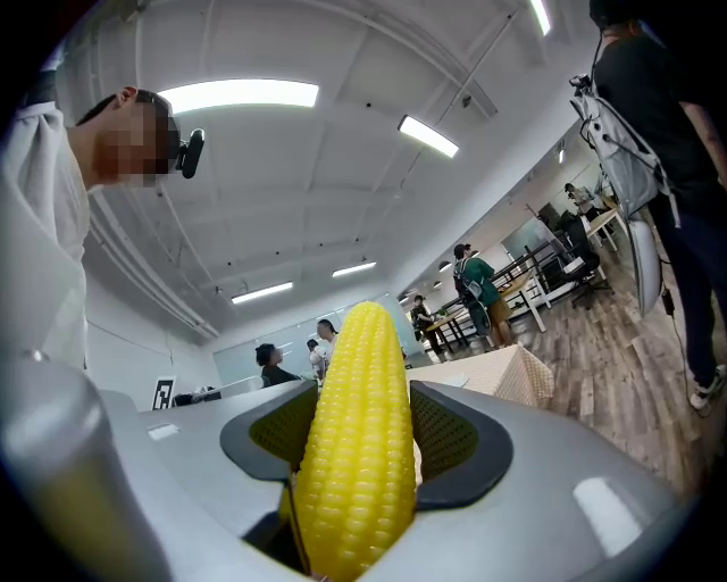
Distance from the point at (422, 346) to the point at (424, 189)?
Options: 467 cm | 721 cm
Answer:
467 cm
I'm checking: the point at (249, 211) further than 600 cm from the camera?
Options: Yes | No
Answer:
No
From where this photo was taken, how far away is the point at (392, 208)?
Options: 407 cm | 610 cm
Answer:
407 cm
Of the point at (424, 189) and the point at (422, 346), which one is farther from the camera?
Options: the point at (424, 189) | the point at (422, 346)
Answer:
the point at (422, 346)
